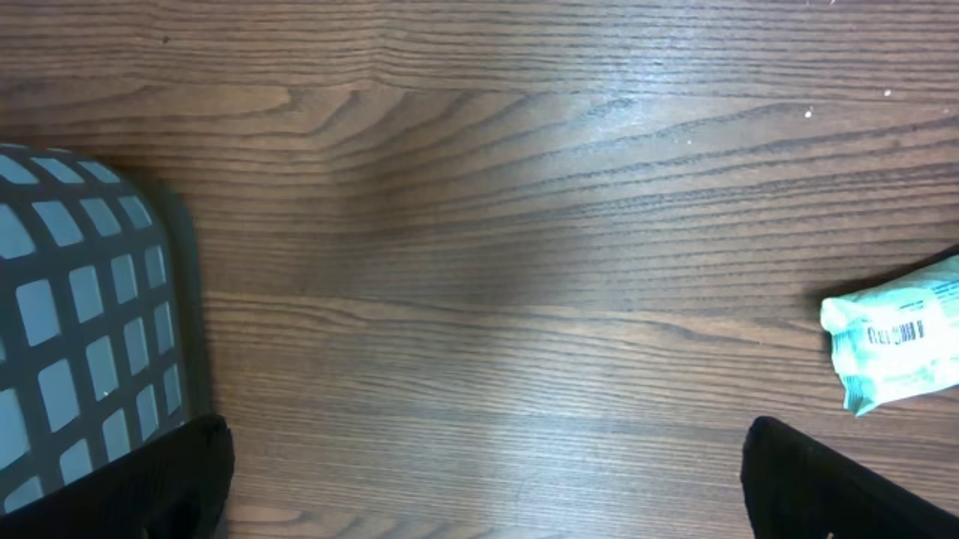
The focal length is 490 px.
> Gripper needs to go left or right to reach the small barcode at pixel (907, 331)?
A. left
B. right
B
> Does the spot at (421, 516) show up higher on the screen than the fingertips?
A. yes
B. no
B
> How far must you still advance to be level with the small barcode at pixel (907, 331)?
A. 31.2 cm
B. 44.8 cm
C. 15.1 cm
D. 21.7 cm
C
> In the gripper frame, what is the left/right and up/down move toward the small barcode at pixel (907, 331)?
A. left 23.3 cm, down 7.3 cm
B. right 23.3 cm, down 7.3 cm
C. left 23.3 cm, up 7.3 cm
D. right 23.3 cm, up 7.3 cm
B
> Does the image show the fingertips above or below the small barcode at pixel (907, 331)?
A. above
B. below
B
